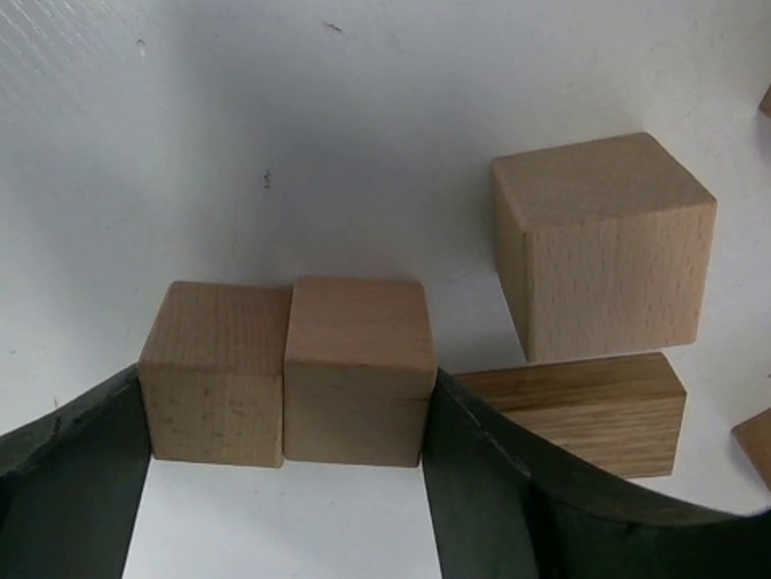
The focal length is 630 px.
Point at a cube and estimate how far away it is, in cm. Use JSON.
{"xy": [604, 222], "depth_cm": 10.2}
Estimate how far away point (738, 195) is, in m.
0.13
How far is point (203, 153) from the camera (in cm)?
13.0
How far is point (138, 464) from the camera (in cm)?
13.6
